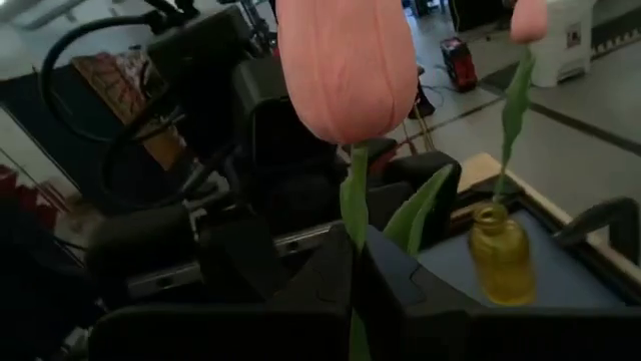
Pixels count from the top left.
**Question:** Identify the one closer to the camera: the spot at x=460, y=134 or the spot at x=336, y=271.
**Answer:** the spot at x=336, y=271

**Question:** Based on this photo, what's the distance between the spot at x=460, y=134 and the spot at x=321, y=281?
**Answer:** 250.1 cm

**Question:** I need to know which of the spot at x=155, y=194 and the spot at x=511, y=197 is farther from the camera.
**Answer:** the spot at x=155, y=194

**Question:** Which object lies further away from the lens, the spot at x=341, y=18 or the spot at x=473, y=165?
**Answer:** the spot at x=473, y=165

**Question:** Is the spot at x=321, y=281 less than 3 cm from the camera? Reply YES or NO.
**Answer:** NO

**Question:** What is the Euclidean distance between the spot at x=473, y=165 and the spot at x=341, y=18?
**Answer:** 61.4 cm

